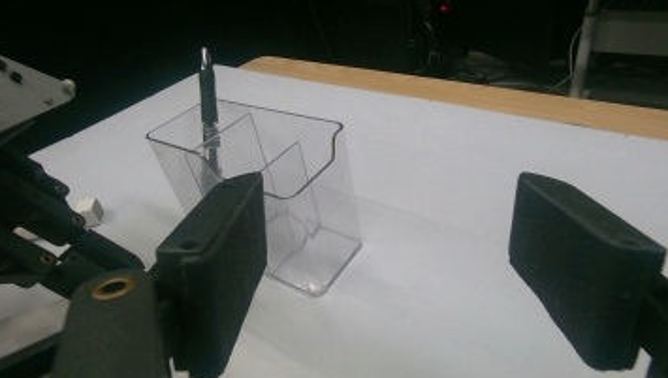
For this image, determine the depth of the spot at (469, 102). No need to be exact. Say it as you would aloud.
forty-nine centimetres

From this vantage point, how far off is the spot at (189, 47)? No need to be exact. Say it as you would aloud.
one hundred sixteen centimetres

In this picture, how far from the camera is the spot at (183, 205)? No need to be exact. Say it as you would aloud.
thirty-one centimetres

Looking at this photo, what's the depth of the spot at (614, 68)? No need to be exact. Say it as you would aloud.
one hundred eighty-one centimetres

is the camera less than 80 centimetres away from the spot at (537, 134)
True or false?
true

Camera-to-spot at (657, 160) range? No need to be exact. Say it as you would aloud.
thirty-three centimetres

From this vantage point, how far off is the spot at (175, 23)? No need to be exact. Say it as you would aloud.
one hundred eleven centimetres

